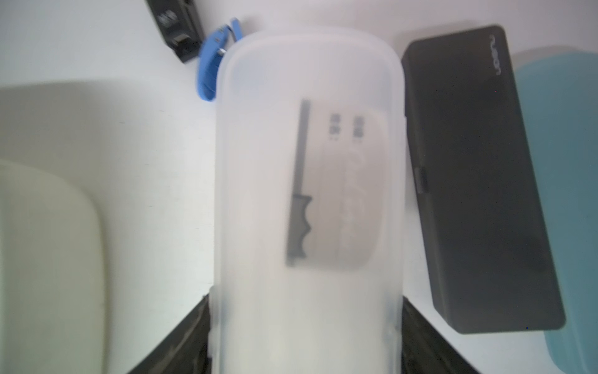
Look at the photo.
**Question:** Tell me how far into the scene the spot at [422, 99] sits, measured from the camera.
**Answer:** Approximately 5.8in.

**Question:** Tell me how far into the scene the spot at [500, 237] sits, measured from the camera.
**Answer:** Approximately 5.3in.

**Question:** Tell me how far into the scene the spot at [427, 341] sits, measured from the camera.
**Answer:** Approximately 2.6in.

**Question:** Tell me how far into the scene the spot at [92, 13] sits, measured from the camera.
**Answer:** Approximately 8.2in.

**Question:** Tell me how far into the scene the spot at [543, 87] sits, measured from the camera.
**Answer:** Approximately 6.2in.

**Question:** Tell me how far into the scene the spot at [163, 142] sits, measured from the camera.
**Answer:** Approximately 7.5in.

